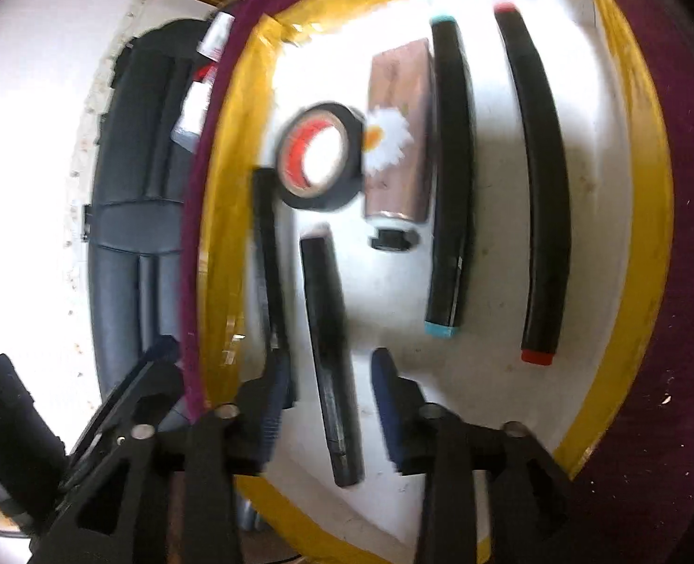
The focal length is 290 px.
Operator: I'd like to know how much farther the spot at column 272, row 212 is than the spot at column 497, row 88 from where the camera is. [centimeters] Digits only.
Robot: 7.0
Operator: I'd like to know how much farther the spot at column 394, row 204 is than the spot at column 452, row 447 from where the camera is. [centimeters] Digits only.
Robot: 4.0
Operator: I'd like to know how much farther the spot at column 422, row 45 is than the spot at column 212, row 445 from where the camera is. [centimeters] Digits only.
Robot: 3.7
